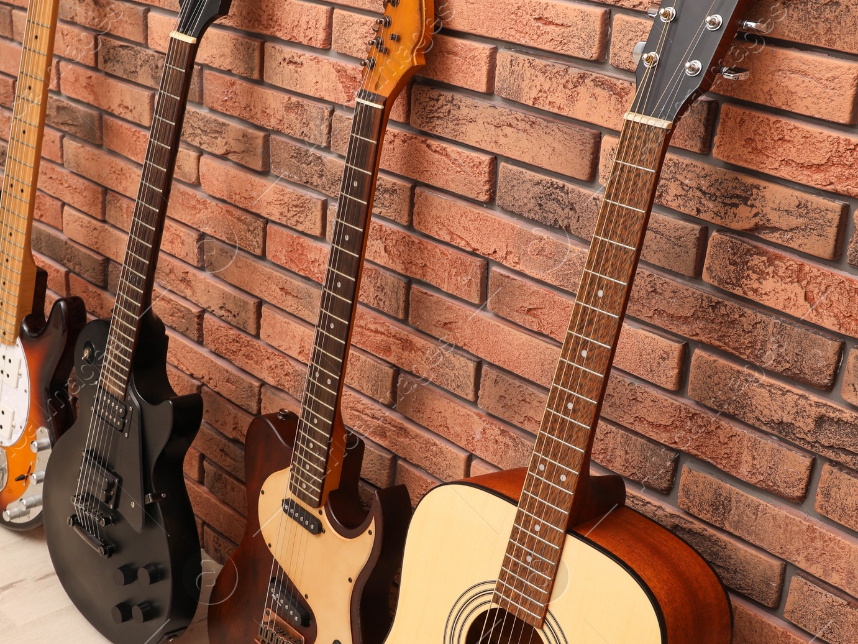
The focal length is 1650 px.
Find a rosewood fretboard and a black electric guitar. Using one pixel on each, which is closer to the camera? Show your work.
Rosewood fretboard: at (581, 374), depth ≈ 149.2 cm
Black electric guitar: at (128, 375), depth ≈ 200.2 cm
Depths: 149.2 < 200.2
Closer to the camera: rosewood fretboard
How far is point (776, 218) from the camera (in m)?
1.479
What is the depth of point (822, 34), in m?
1.410
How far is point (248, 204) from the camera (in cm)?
205.7
